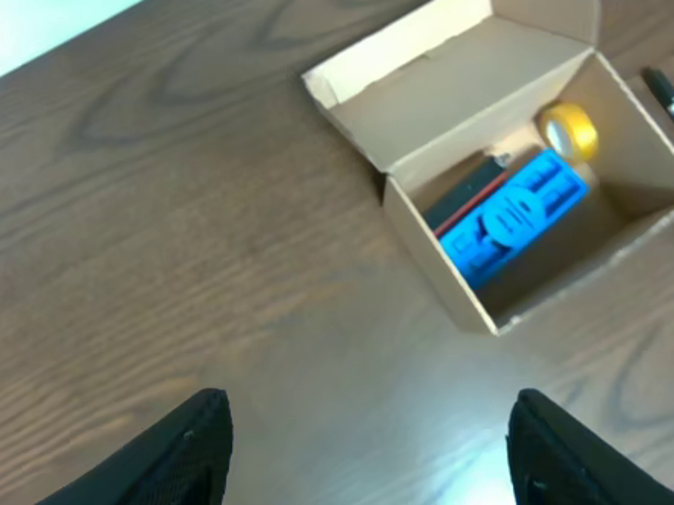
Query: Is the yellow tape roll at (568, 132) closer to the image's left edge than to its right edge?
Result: no
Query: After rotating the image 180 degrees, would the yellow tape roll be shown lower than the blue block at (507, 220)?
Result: yes
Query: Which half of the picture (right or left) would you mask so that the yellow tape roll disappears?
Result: right
